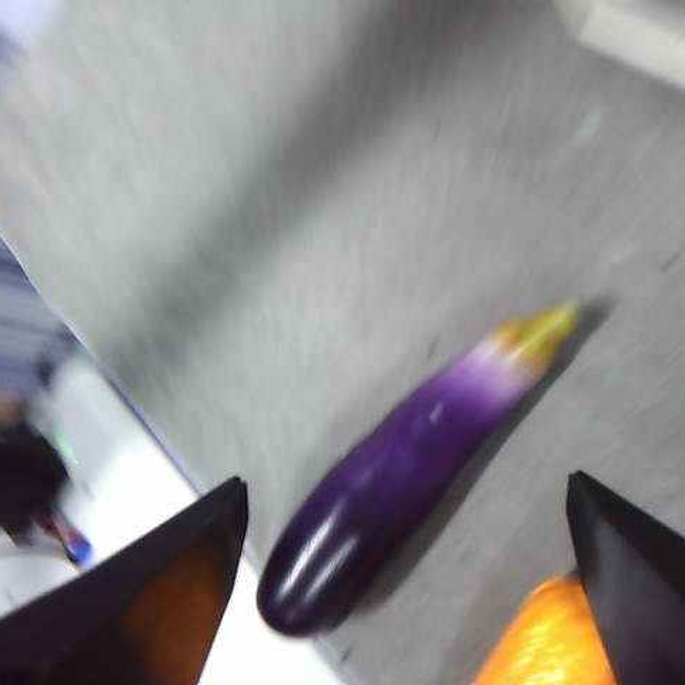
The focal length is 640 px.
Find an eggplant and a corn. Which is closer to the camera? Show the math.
Eggplant: pixel (396, 463), depth ≈ 29.3 cm
Corn: pixel (545, 644), depth ≈ 23.4 cm
Depths: 23.4 < 29.3
Closer: corn
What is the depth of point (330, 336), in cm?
35.5
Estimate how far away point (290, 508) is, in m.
0.35
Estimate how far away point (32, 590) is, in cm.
42.7
